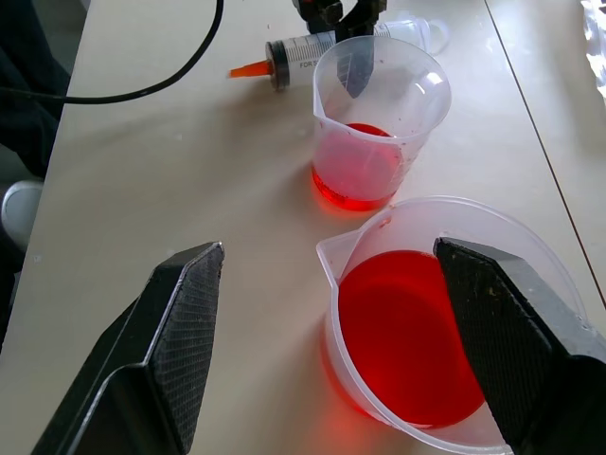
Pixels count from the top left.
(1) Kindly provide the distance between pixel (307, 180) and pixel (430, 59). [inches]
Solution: 4.6 in.
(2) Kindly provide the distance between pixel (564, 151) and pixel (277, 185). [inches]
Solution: 9.4 in.
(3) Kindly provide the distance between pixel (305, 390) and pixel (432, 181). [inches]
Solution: 7.1 in.
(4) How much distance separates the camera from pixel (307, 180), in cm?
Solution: 28.6 cm.
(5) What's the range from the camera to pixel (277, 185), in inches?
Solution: 11.2 in.
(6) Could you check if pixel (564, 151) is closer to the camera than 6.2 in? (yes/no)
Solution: No.
